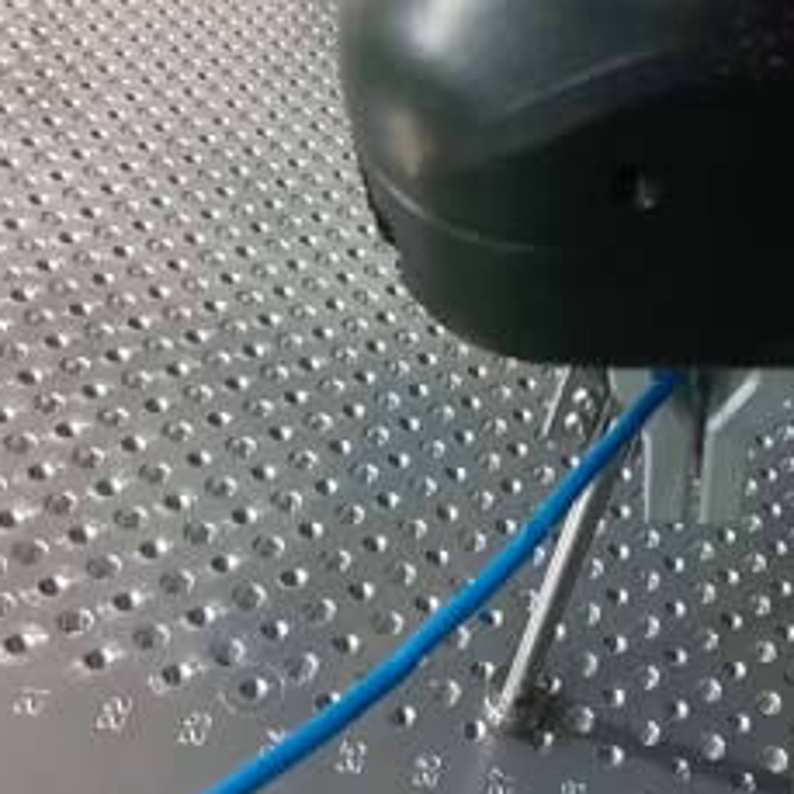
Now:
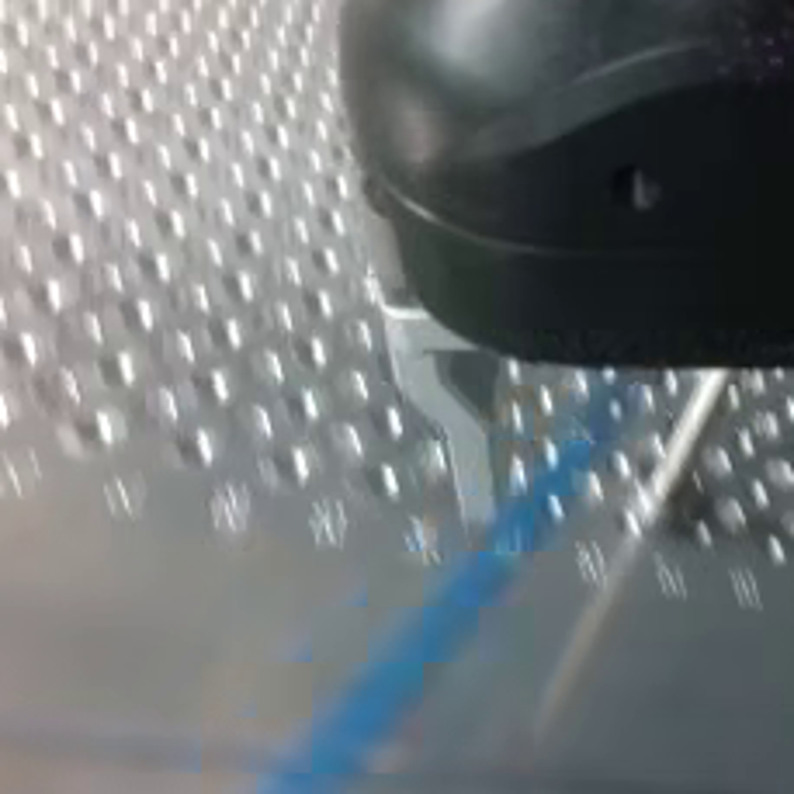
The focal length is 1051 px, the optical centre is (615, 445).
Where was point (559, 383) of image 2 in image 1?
[451, 585]
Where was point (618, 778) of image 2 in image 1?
out of view
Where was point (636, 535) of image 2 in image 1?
[479, 743]
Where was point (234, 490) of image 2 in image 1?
[121, 699]
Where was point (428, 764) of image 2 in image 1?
out of view
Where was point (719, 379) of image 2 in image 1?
[539, 619]
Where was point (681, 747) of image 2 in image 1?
out of view
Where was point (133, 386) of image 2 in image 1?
[62, 599]
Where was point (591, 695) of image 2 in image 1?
out of view
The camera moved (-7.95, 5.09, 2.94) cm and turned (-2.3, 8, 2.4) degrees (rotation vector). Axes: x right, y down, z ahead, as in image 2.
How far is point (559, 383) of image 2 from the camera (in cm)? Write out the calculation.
In image 1: (451, 585)
Lens distortion: small
Without the rotation = (451, 585) rotated by (2.3, -8, -2.4) degrees = (303, 556)
Parallax in x = 303 - 559 = -256 px
Pixels from centre = 303 - 615 = -312 px
Depth = (focal length · move right - pixels from centre · move ahead) / parallax = (1051 · (-7.95) - (-312) · 2.94) / (-256) = (-8355.45 - (-917.28)) / (-256) = -7438.17 / (-256) = 29.1 cm
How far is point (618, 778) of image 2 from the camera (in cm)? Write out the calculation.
In image 1: out of view, so can't triangulate
Depth ≈ 20.5 cm
